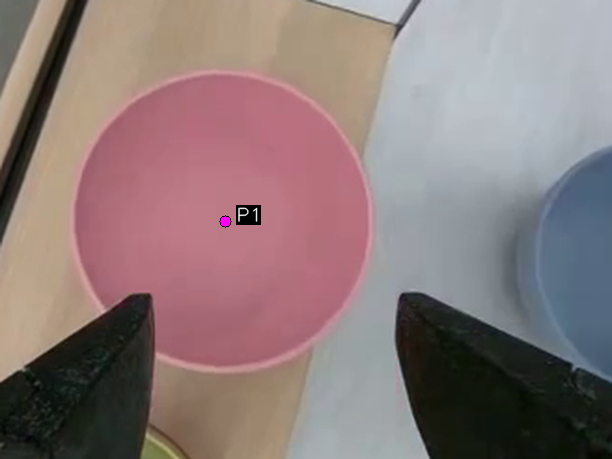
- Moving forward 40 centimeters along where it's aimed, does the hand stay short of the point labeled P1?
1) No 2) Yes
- 1
